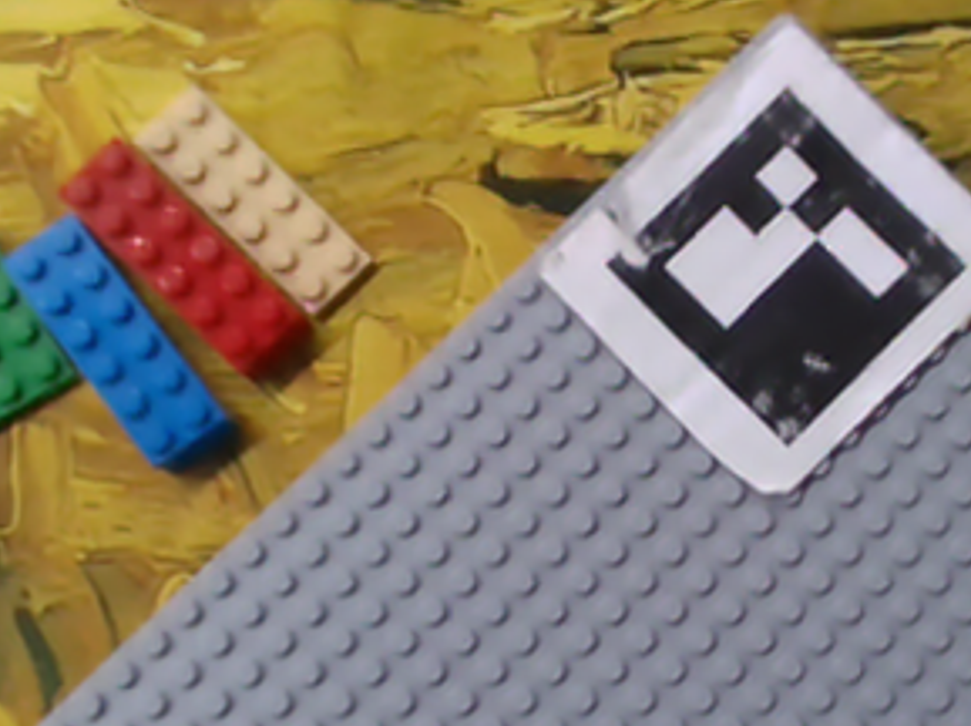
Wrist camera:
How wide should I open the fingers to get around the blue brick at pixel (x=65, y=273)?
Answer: 1.5 cm
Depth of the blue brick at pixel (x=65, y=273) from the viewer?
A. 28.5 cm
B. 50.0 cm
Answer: A. 28.5 cm
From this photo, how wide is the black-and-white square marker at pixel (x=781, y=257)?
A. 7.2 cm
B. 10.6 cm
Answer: A. 7.2 cm
